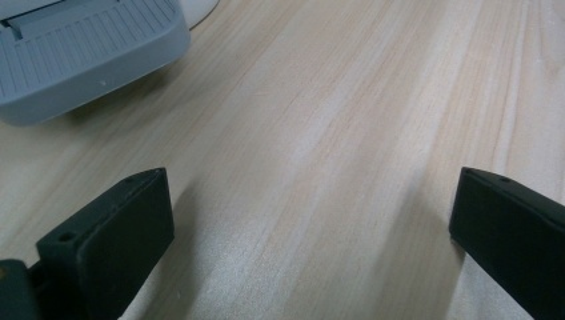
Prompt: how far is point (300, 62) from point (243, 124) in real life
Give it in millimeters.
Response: roughly 42 millimeters

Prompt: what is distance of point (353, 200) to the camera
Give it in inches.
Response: I'd say 4.0 inches.

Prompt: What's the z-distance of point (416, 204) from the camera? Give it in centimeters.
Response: It's 10.2 centimeters away.

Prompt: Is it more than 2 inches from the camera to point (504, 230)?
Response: yes

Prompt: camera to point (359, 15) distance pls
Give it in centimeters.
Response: Estimated at 14.7 centimeters.

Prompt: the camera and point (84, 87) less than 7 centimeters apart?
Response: no

